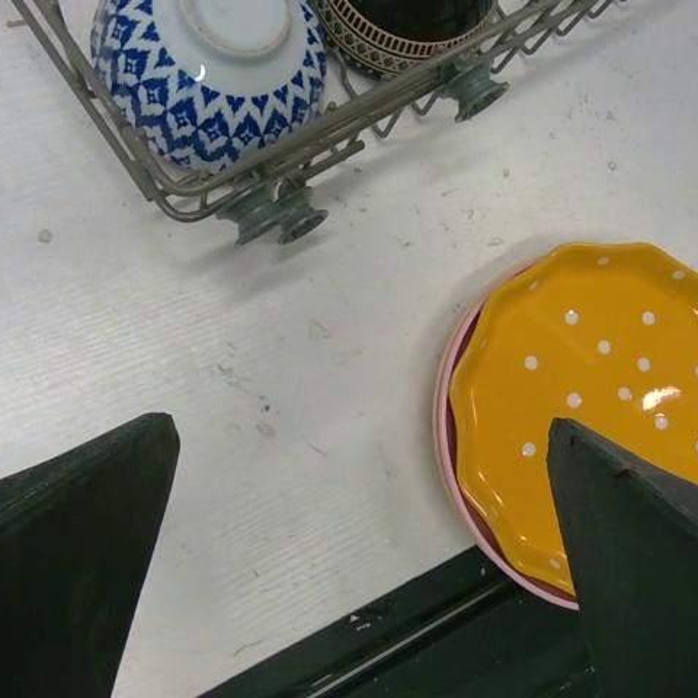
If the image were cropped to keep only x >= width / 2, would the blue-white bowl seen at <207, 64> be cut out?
yes
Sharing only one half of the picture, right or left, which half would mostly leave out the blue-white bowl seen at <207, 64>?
right
